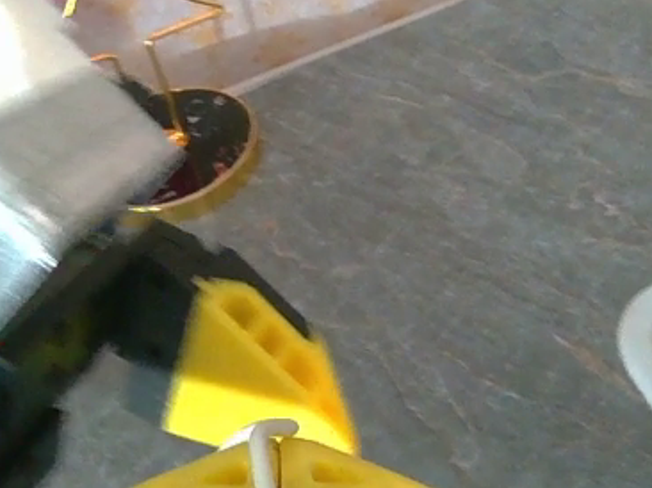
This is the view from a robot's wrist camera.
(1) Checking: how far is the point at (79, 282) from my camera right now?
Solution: 0.173 m.
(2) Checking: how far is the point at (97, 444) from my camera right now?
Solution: 0.432 m.
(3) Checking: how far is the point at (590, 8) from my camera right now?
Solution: 0.661 m.
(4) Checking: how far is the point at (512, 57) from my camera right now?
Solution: 0.628 m.
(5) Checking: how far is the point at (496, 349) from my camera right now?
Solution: 0.441 m.
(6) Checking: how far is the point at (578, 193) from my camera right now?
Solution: 0.513 m.
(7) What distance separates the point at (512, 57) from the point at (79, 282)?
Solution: 0.540 m.
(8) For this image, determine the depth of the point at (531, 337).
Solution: 0.443 m.
